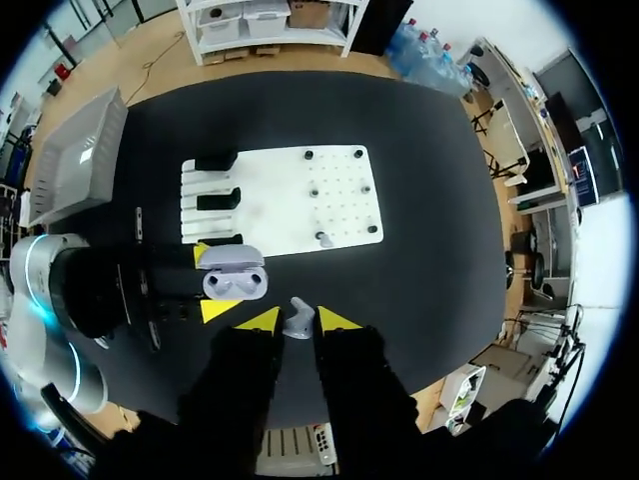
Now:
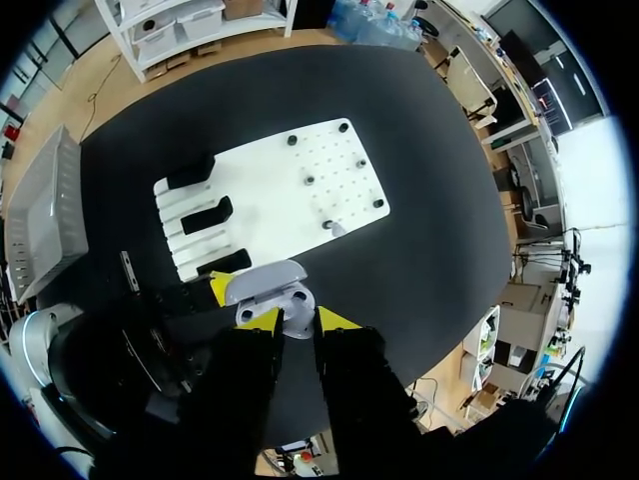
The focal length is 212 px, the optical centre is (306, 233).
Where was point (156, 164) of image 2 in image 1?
[189, 145]
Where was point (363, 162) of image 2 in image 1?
[368, 189]
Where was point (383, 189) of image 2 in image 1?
[381, 218]
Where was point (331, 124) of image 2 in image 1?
[349, 149]
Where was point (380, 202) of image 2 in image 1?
[374, 228]
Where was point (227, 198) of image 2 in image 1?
[238, 189]
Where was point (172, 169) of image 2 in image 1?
[201, 153]
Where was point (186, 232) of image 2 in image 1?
[198, 208]
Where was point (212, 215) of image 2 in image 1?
[223, 200]
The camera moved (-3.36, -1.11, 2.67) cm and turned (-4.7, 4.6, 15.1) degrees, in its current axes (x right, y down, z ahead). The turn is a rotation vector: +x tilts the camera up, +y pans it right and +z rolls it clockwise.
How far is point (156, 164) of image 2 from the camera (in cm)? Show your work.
Match in image 1: (189, 145)
Lens distortion: too large to triangulate
Depth ≈ 23.1 cm
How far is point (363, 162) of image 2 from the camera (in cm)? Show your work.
Match in image 1: (368, 189)
Lens distortion: small
With the camera's turn undone = (368, 189) rotated by (4.7, -4.6, -15.1) degrees = (335, 159)
Disparity in x = 335 - 363 = -28 px
Pixels from centre = 335 - 306 = 29 px
Depth = (focal length × move right - pixels from centre × move ahead) / disparity = (212 × (-3.36) - 29 × 2.67) / (-28) = (-712.32 - 77.43) / (-28) = -789.75 / (-28) = 28.2 cm
